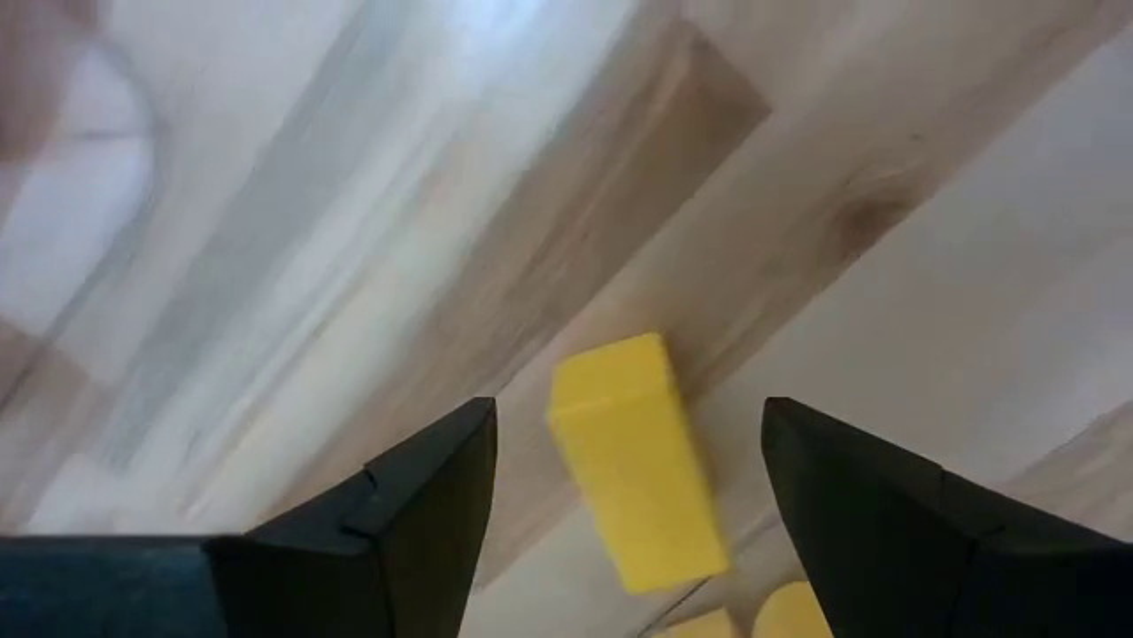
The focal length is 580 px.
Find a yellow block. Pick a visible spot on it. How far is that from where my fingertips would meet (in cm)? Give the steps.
Where the fingertips would meet: at (625, 424), depth: about 11.0 cm
Yellow block: at (620, 424), depth: about 13.4 cm
Ahead = object depth - fingertip depth = 13.4 - 11.0 = 2.4 cm
Right of the fingertips: about 0.1 cm
Down from the fingertips: about 0.4 cm
Distance = sqrt(ahead^2 + right^2 + down^2) = sqrt(2.4^2 + 0.1^2 + 0.4^2) = 2.4 cm
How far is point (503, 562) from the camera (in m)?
0.198
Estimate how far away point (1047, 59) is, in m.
0.127
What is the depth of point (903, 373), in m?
0.161
